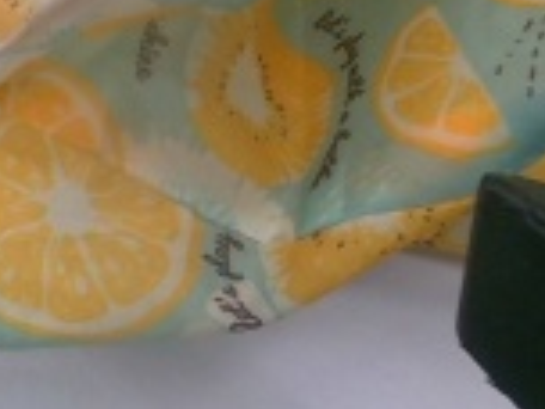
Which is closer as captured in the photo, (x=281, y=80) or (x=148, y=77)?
(x=148, y=77)

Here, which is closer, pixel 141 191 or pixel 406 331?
pixel 141 191

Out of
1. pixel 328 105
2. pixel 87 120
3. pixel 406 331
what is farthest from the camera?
pixel 406 331

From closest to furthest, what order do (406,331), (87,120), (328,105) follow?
(87,120), (328,105), (406,331)

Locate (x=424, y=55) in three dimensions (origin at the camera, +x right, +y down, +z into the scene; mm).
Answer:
(30, -31, 172)

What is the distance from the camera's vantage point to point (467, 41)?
0.559 ft

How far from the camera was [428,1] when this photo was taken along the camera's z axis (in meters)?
0.17

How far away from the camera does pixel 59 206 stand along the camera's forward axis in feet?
0.51

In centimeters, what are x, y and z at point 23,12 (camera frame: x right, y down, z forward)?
(-4.8, -3.8, 14.6)

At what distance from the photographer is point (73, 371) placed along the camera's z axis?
0.20 meters

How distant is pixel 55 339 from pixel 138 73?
0.06m

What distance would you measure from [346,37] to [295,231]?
1.78 inches

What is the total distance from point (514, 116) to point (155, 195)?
71 mm

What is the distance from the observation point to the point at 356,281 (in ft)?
0.71

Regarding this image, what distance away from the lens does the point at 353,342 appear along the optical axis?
0.21m

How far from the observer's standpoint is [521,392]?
0.326ft

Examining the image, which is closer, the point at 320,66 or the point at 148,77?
the point at 148,77

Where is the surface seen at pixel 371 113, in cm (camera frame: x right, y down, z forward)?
(2.0, -2.0, 17.5)

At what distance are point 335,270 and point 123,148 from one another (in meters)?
0.05

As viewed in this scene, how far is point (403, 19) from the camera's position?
0.579 ft

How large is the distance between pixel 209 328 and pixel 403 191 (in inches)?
1.90

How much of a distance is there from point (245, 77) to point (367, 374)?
0.09 meters

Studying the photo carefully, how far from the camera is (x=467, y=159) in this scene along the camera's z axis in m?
0.17
